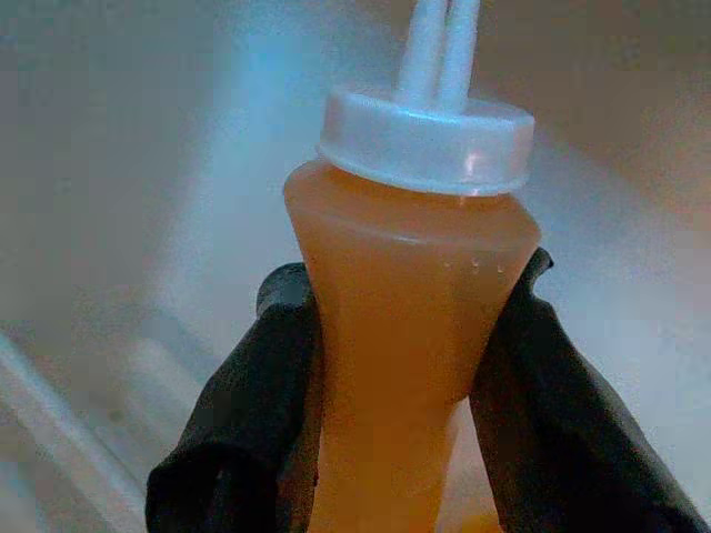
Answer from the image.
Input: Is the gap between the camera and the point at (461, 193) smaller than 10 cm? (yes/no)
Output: Yes
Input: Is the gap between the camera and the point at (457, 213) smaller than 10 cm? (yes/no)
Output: Yes
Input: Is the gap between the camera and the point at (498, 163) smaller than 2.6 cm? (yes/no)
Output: No
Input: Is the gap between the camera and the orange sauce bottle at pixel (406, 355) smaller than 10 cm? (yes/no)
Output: Yes
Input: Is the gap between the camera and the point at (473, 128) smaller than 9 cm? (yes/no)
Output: Yes
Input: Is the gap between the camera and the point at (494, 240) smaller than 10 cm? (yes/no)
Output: Yes
